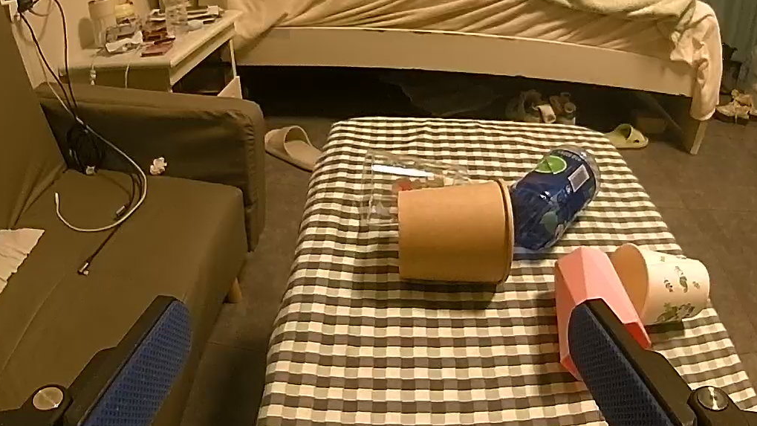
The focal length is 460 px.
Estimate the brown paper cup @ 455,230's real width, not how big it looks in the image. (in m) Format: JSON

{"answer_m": 0.086}

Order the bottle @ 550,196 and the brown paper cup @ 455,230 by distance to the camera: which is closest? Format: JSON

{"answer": "brown paper cup"}

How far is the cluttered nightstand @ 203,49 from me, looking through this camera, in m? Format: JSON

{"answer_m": 1.191}

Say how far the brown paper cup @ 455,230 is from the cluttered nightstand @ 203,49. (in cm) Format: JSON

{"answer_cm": 108.7}

